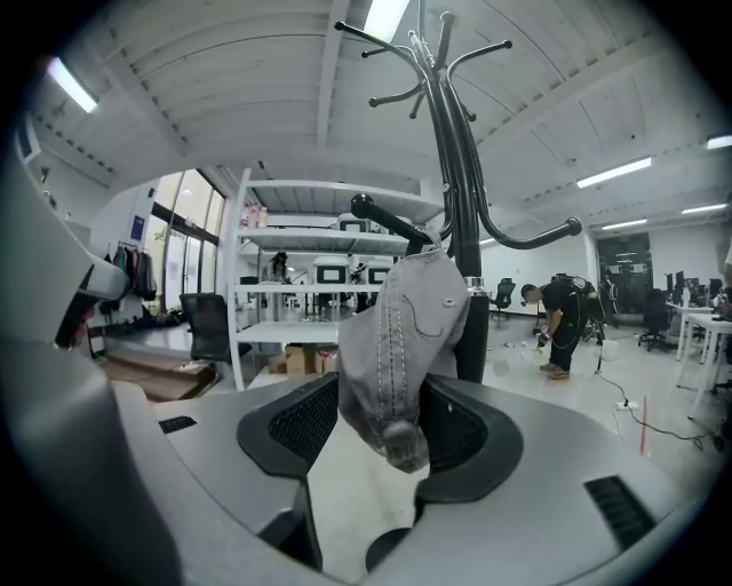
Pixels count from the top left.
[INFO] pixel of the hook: (384, 220)
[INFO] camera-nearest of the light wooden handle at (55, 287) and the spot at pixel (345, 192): no light wooden handle in this image
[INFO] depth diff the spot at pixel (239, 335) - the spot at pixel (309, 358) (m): -0.3
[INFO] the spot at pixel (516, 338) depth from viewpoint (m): 2.7
